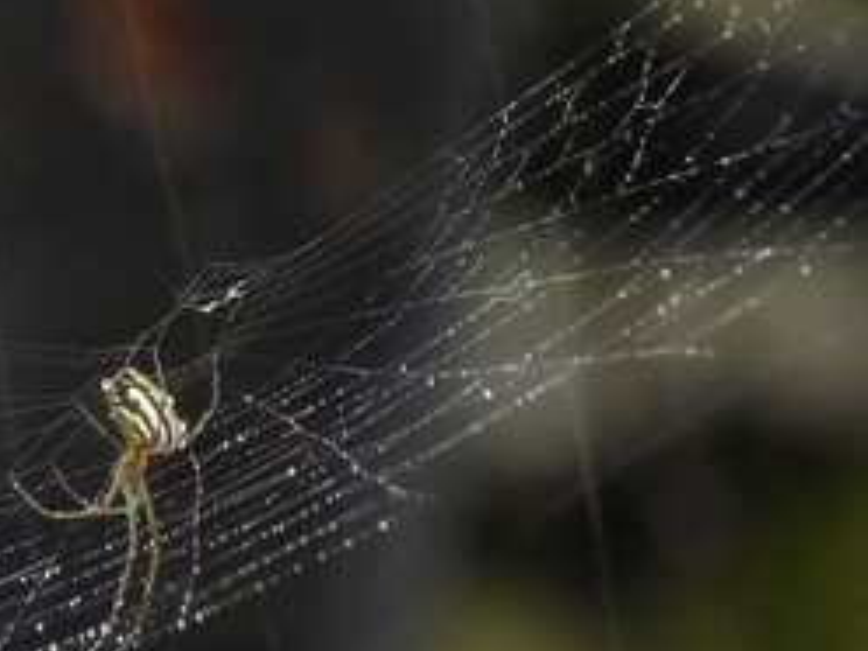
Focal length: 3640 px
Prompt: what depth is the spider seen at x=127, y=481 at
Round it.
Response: roughly 18 centimetres

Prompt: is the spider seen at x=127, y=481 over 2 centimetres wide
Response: no

